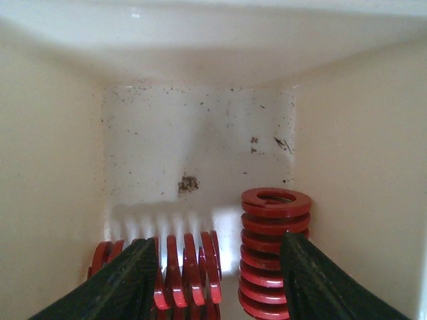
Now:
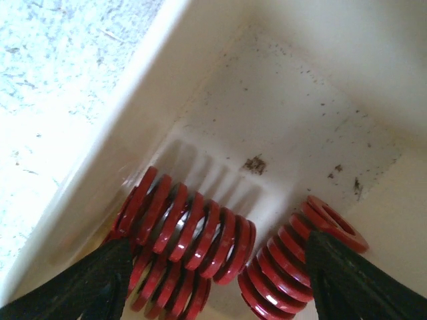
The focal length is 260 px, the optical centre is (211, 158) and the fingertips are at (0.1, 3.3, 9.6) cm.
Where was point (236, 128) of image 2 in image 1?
[150, 167]
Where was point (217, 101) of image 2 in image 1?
[122, 156]
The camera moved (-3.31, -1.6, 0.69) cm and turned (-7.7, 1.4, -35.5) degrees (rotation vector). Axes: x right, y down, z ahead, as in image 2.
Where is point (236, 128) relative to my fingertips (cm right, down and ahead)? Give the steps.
Same point in image 1: (150, 167)
Lens distortion: small
Without the rotation = (150, 167) rotated by (7.7, -1.4, 35.5) degrees = (160, 94)
Parallax in x = 160 - 236 = -76 px
Pixels from centre = 160 - 211 = -51 px
Depth = (focal length * move right - pixels from centre * move ahead) / parallax = (260 * (-3.31) - (-51) * 0.69) / (-76) = (-860.6 - (-35.19)) / (-76) = -825.41 / (-76) = 10.9 cm
Right of the camera = (x - centre x) * depth / focal length = (236 - 211) * 10.9 / 260 = 1.0 cm
Down from the camera = (y - centre y) * depth / focal length = (128 - 158) * 10.9 / 260 = -1.3 cm
Offset = (right, down, depth) - fingertips = (1.0, -1.3, 10.9) - (0.1, 3.3, 9.6) = (0.9, -4.6, 1.3) cm
Between the fingers? no
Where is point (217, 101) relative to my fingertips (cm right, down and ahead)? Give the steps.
Same point in image 1: (122, 156)
Lens distortion: small
Without the rotation = (122, 156) rotated by (7.7, -1.4, 35.5) degrees = (142, 68)
Parallax in x = 142 - 217 = -75 px
Pixels from centre = 142 - 211 = -69 px
Depth = (focal length * move right - pixels from centre * move ahead) / parallax = (260 * (-3.31) - (-69) * 0.69) / (-75) = (-860.6 - (-47.61)) / (-75) = -812.99 / (-75) = 10.8 cm
Right of the camera = (x - centre x) * depth / focal length = (217 - 211) * 10.8 / 260 = 0.2 cm
Down from the camera = (y - centre y) * depth / focal length = (101 - 158) * 10.8 / 260 = -2.4 cm
Offset = (right, down, depth) - fingertips = (0.2, -2.4, 10.8) - (0.1, 3.3, 9.6) = (0.1, -5.7, 1.2) cm
Between the fingers? no
